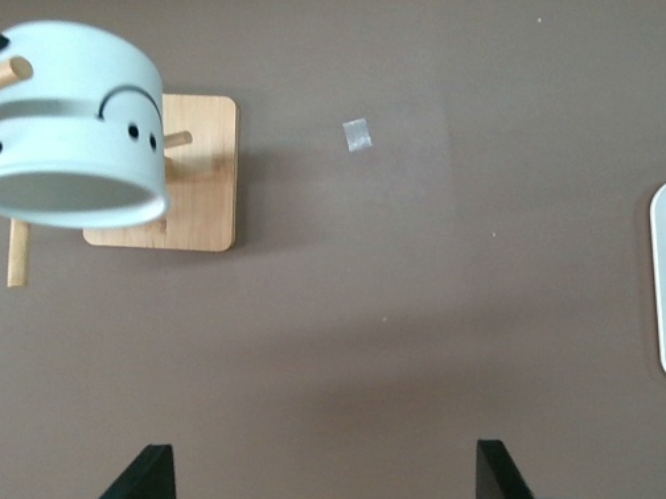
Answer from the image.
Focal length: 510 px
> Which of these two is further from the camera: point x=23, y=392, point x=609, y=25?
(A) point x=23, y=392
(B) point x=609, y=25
(A) point x=23, y=392
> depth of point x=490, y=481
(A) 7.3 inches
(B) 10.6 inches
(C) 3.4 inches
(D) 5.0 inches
(D) 5.0 inches
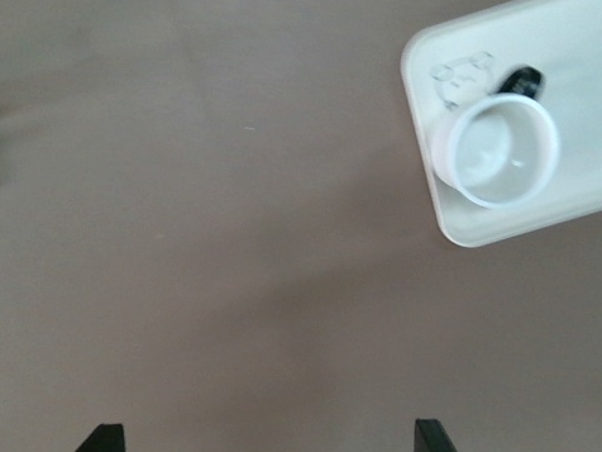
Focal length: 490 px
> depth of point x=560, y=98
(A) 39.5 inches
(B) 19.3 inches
(B) 19.3 inches
